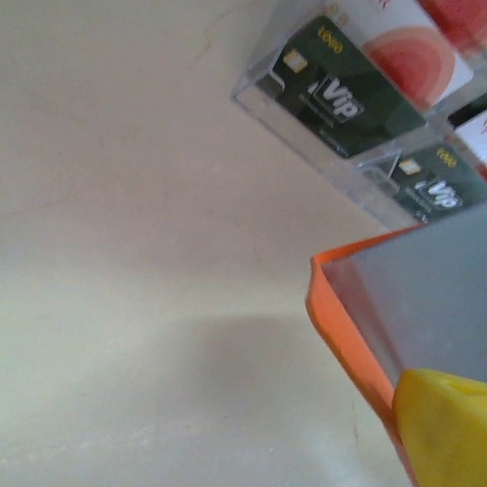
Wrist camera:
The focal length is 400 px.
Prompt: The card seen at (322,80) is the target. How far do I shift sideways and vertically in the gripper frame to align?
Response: right: 2.7in and up: 2.3in

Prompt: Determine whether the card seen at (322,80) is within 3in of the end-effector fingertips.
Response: no

